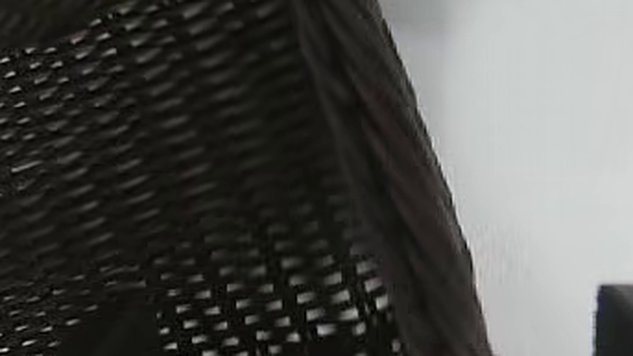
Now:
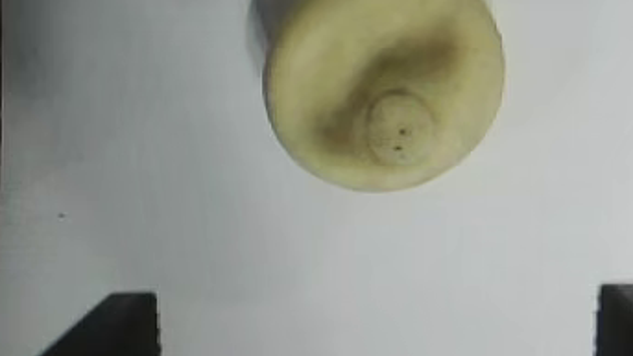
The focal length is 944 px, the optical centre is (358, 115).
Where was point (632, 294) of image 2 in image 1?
on the gripper
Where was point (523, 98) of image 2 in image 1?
out of view
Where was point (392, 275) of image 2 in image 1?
out of view
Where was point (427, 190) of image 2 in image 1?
out of view
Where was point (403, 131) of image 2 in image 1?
out of view
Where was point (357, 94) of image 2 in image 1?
out of view
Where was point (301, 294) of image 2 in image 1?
out of view
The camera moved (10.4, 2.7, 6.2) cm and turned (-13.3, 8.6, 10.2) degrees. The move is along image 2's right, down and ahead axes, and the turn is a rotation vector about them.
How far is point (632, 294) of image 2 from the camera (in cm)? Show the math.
Same point in image 1: it moves with the camera, so can't triangulate
Depth ≈ 11.1 cm
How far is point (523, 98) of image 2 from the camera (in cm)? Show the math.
Same point in image 1: out of view, so can't triangulate
Depth ≈ 25.2 cm
